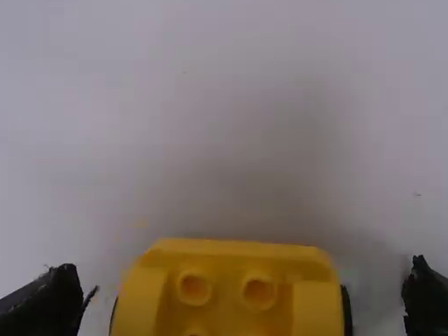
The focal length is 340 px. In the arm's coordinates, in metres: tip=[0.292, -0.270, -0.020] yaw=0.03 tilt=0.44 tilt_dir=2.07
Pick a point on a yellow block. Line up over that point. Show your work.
Yellow block: at (227, 310)
Spot straight below the gripper: (241, 284)
Offset right in the picture ≈ -0.001 m
Offset up in the picture ≈ -0.002 m
Picture right, in the arm's axes = (cos(yaw), sin(yaw)) = (cos(0.03), sin(0.03)) = (1.000, 0.030)
Picture up, in the arm's axes = (-sin(yaw), cos(yaw)) = (-0.030, 1.000)
Move = offset right · picture right + offset up · picture up = -0.001 · (1.000, 0.030) + (-0.002) · (-0.030, 1.000) = (-0.001, -0.002) m
Goal = tip + move = (0.292, -0.270) + (-0.001, -0.002) = (0.291, -0.272) m
Distance to move = √((-0.001)² + (-0.002)²) = 0.002 m
Lined up already (within 0.02 m)? 0.002 < 0.02, so yes
